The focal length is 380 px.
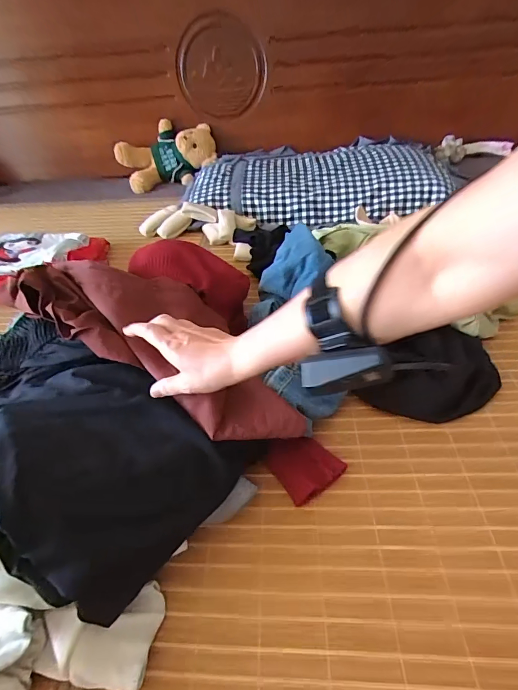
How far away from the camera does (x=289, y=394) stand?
0.49 m

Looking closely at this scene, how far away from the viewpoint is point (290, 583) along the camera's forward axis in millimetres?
384

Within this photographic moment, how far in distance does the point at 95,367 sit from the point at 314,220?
0.63 m

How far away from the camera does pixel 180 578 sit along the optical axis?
1.284 ft

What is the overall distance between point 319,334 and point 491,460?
29.8 cm

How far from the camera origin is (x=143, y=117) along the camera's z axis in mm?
1050

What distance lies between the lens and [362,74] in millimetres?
926

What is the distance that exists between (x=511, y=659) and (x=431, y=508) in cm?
13.3

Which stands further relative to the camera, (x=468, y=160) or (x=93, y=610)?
(x=468, y=160)

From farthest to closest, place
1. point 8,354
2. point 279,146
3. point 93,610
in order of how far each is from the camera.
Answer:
point 279,146 > point 8,354 > point 93,610

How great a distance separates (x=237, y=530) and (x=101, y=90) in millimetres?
1052

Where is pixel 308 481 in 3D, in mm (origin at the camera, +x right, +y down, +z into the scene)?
(57, 159, 446)

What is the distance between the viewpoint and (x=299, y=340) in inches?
13.97

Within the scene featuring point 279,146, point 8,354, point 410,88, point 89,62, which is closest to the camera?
point 8,354

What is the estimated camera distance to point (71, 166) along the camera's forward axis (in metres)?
1.23

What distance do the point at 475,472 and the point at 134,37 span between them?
3.683 ft

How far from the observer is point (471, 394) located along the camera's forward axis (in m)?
0.52

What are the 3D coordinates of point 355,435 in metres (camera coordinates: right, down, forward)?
(0.128, 0.120, 0.511)

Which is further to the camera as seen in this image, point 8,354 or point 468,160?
point 468,160

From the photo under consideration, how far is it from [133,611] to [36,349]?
0.33 m

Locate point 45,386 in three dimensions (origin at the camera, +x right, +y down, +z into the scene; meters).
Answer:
(-0.260, 0.051, 0.467)

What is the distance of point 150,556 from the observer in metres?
0.36
